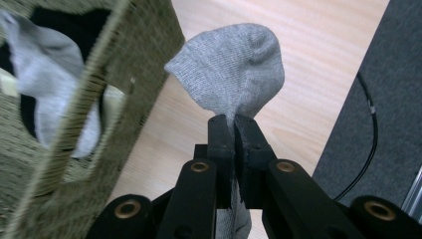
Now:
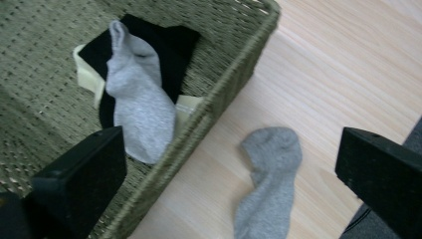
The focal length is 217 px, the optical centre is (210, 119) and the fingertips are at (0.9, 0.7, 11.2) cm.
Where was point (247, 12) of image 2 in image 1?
out of view
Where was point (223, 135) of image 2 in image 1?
[165, 114]
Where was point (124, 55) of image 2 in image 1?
[24, 47]
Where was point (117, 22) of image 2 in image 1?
[7, 13]
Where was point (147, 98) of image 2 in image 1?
[66, 89]
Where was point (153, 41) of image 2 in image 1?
[71, 31]
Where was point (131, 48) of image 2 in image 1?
[39, 40]
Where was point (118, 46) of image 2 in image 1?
[15, 38]
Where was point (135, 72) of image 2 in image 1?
[42, 64]
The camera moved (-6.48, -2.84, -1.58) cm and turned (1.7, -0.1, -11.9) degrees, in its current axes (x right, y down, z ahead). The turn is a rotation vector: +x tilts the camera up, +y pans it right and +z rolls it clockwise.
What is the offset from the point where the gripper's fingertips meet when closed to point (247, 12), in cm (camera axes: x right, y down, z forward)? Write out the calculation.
In image 1: out of view, so can't triangulate
Depth by eye: about 17.8 cm
Right of the camera = (x - centre x) * depth / focal length = (247 - 210) * 17.8 / 217 = 3.0 cm
Down from the camera = (y - centre y) * depth / focal length = (12 - 119) * 17.8 / 217 = -8.8 cm
From the fingertips = (right, down, depth) - fingertips = (3.0, -8.8, 17.8) - (0.9, 0.7, 11.2) = (2.1, -9.5, 6.6) cm
Would the fingertips close on that exact spot? no
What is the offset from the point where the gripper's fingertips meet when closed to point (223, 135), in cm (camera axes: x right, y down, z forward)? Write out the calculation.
In image 1: (165, 114)
Lens distortion: small
Without the rotation = (165, 114) rotated by (-1.7, 0.1, 11.9) degrees = (167, 111)
Disparity in x = 167 - 223 = -56 px
Pixels from centre = 167 - 210 = -43 px
Depth = (focal length * move right - pixels from centre * move ahead) / disparity = (217 * (-6.48) - (-43) * (-1.58)) / (-56) = (-1406.16 - 67.94) / (-56) = -1474.1 / (-56) = 26.3 cm
Right of the camera = (x - centre x) * depth / focal length = (223 - 210) * 26.3 / 217 = 1.6 cm
Down from the camera = (y - centre y) * depth / focal length = (135 - 119) * 26.3 / 217 = 1.9 cm
From the fingertips = (right, down, depth) - fingertips = (1.6, 1.9, 26.3) - (0.9, 0.7, 11.2) = (0.7, 1.2, 15.1) cm
Would the fingertips close on that exact spot? no
